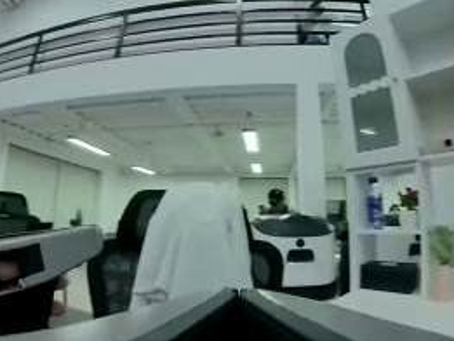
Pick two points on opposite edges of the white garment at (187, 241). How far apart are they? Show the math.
Physical span ≈ 25.1 cm
Endpoints: (142, 249), (245, 231)
Span in pixels = √((245 - 142)² + (249 - 231)²) = 105 px
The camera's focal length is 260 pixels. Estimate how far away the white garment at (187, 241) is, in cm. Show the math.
Distance from the camera = focal length × physical span / span in pixels = 260 × 25.1 / 105 = 62.2 cm
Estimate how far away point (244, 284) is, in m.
0.575
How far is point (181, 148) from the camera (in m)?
4.925
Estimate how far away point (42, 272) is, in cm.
13.8
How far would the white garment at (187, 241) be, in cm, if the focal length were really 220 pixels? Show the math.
Distance from the camera = focal length × physical span / span in pixels = 220 × 25.1 / 105 = 52.6 cm
